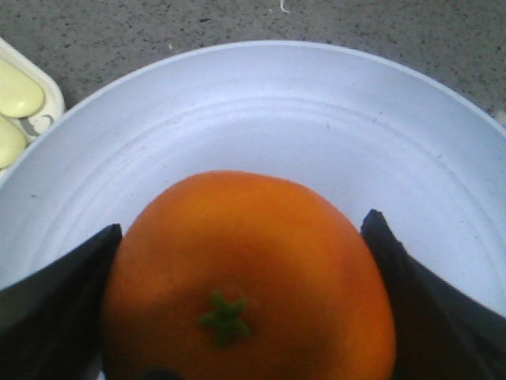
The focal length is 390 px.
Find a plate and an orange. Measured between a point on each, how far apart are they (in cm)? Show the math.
Plate: at (343, 122), depth: about 18.2 cm
Orange: at (255, 241), depth: about 8.2 cm
Gap across the image: about 5.6 cm
Depth gap = 18.2 - 8.2 = 10.0 cm
Straight-line distance = sqrt(gap across the image^2 + depth gap^2) = sqrt(5.6^2 + 10.0^2) = 11.5 cm
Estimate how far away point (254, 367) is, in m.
0.073
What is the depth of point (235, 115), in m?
0.184
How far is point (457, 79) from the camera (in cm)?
20.6
